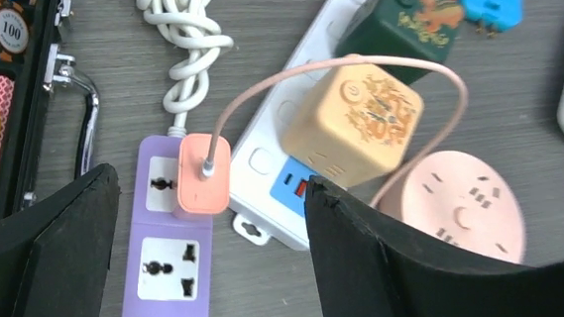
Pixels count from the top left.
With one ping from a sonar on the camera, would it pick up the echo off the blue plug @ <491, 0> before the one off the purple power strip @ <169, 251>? no
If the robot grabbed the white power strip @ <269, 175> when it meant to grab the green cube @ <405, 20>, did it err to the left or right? left
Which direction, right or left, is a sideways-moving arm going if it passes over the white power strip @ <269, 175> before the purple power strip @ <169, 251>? left
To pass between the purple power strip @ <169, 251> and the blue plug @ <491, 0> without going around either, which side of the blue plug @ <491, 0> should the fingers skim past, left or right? left
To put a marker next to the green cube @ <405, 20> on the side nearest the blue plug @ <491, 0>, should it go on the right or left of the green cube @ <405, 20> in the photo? right
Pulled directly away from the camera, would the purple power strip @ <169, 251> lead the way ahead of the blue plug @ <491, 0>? no
